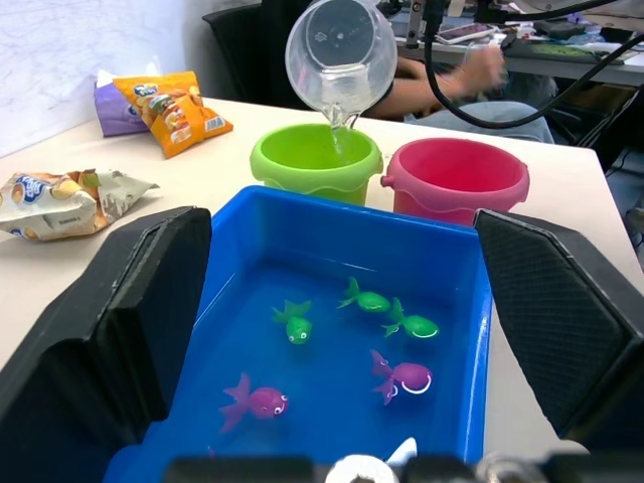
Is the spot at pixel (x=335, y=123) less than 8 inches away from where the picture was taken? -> No
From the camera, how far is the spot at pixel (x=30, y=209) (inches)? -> 15.1
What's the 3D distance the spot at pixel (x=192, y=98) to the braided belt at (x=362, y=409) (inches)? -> Not visible
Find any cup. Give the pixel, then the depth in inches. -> (x=339, y=55), 15.5 inches
